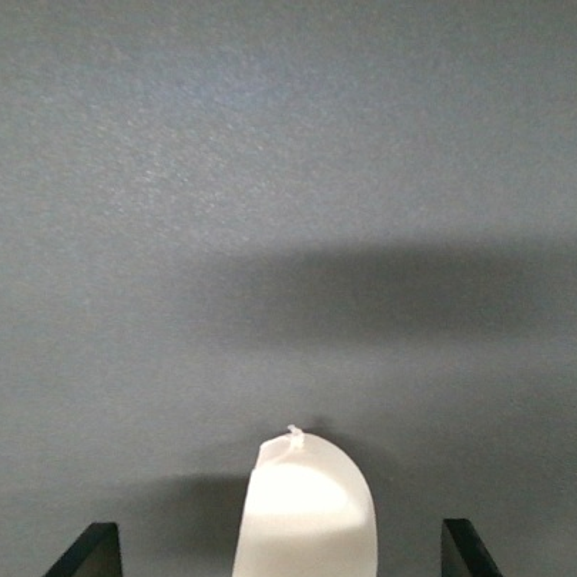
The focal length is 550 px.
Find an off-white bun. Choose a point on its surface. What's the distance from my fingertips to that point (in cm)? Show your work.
Where the fingertips would meet: at (283, 556), depth ~ 16.4 cm
Off-white bun: at (301, 547), depth ~ 15.7 cm
Forward = object depth - fingertip depth = 15.7 - 16.4 = -0.7 cm
Right of the fingertips ~ 0.6 cm
Down from the fingertips ~ -0.5 cm
Distance = sqrt(forward**2 + right**2 + down**2) = sqrt((-0.7)**2 + 0.6**2 + (-0.5)**2) = 1.0 cm
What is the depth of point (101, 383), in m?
0.178
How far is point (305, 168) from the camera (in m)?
0.162
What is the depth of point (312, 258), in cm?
16.8
